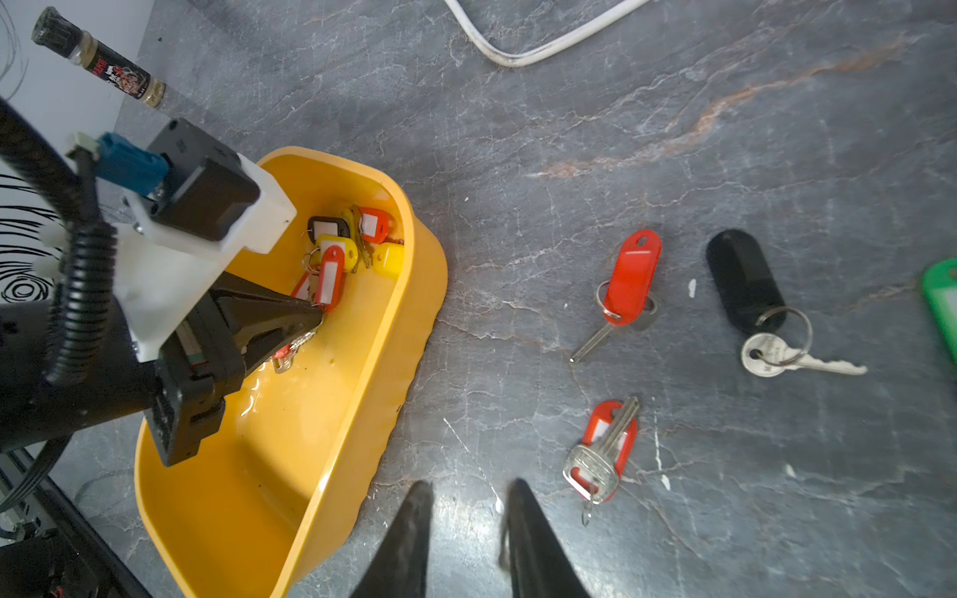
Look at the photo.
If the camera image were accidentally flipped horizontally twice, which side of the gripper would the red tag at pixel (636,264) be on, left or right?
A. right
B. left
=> A.
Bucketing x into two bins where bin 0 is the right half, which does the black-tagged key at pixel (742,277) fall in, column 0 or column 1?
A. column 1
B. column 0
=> B.
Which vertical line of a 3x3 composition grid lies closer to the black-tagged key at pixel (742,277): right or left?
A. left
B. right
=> B.
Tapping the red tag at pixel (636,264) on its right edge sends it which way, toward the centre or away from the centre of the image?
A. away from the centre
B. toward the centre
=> B.
